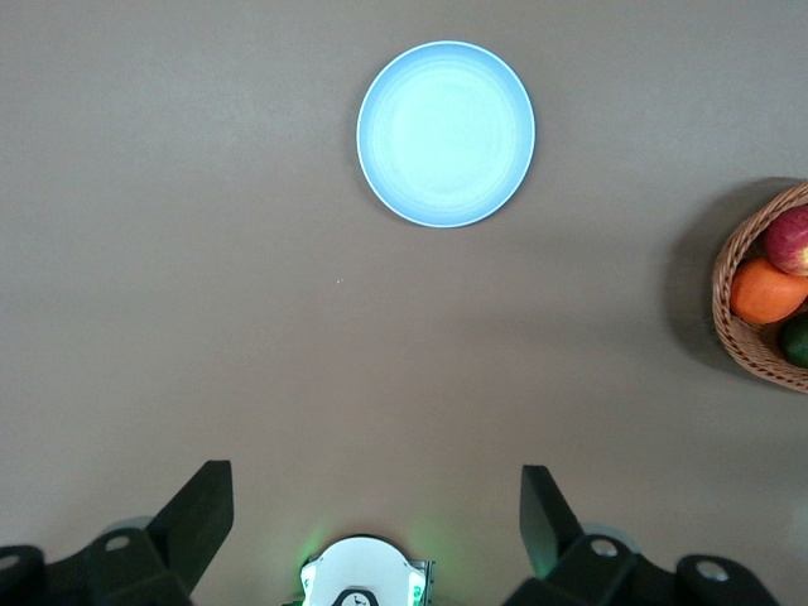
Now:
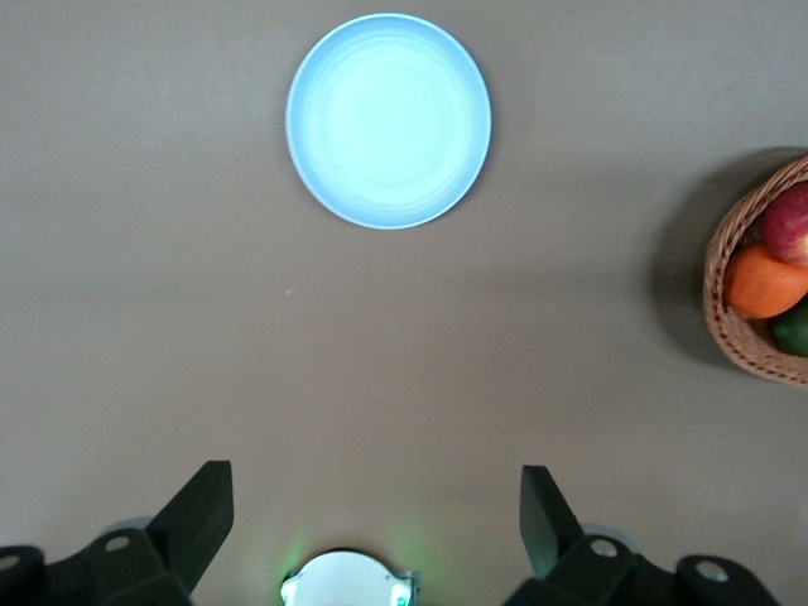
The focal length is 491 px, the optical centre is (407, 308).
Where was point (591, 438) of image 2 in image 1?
[605, 435]
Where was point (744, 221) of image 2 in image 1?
[749, 236]
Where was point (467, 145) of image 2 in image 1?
[512, 158]
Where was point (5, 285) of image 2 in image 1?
[75, 261]
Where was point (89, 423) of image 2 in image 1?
[133, 398]
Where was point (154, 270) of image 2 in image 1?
[216, 255]
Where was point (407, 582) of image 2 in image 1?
[422, 572]
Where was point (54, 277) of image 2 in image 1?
[122, 255]
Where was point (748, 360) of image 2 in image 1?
[750, 361]
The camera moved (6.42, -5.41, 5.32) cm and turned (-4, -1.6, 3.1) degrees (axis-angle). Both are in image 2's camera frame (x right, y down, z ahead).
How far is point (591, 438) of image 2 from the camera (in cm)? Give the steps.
Same point in image 1: (605, 435)
Lens distortion: small
Without the rotation = (605, 435) rotated by (4, 1.6, -3.1) degrees = (624, 389)
Shift in y = 389 - 438 = -49 px
Pixels from centre = 389 - 308 = 81 px
Depth = (focal length * move down - pixels from centre * move ahead) / shift = (491 * (-5.41) - 81 * 5.32) / (-49) = (-2656.31 - 430.92) / (-49) = -3087.23 / (-49) = 63.0 cm
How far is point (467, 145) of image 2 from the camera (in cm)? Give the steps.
Same point in image 1: (512, 158)
Lens distortion: small
Without the rotation = (512, 158) rotated by (4, 1.6, -3.1) degrees = (520, 112)
Shift in x = 520 - 467 = 53 px
Pixels from centre = 520 - 407 = 113 px
Depth = (focal length * move right - pixels from centre * move ahead) / shift = (491 * 6.42 - 113 * 5.32) / 53 = (3152.22 - 601.16) / 53 = 2551.06 / 53 = 48.1 cm
